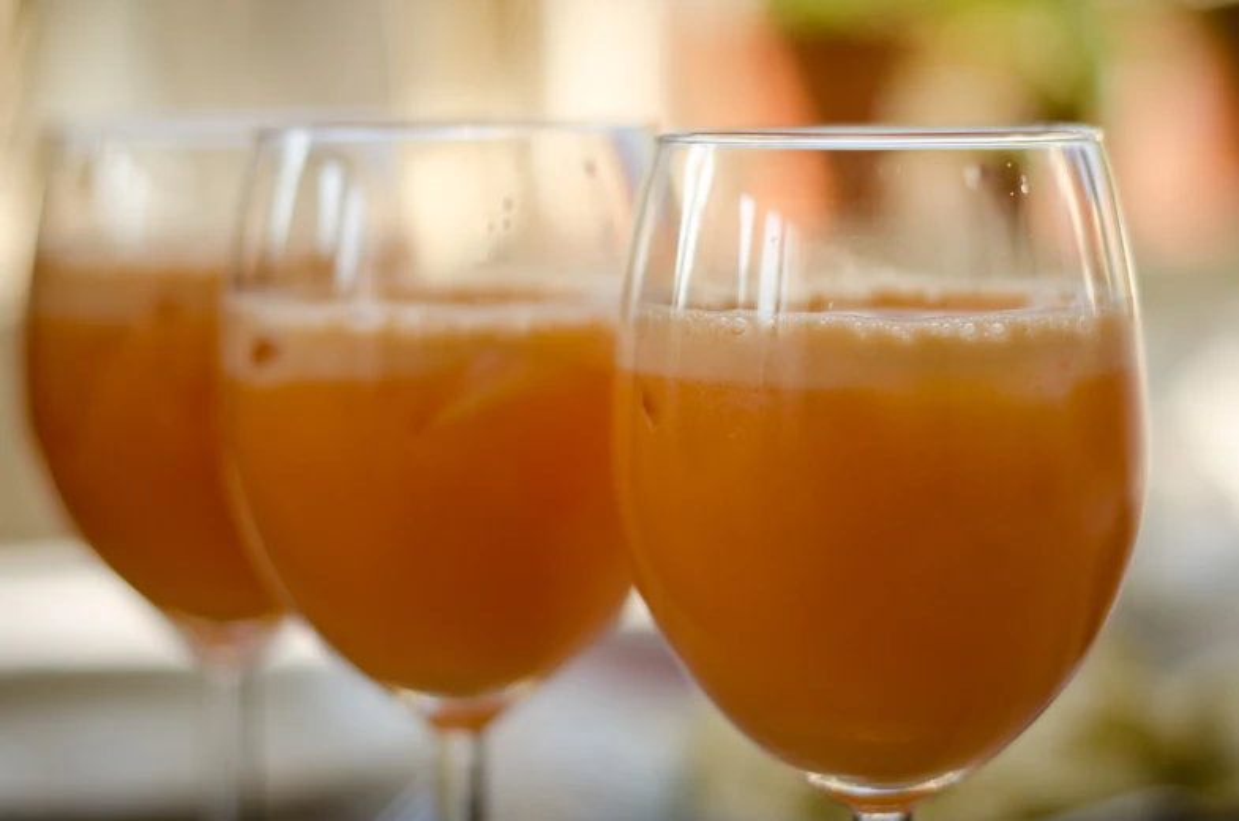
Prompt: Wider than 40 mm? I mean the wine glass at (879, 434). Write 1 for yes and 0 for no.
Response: 1

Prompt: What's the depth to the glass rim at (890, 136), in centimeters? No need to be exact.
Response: 36 cm

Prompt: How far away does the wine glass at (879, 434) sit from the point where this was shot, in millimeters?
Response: 361 mm

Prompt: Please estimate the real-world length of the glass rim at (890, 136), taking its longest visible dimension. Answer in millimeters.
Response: 66 mm

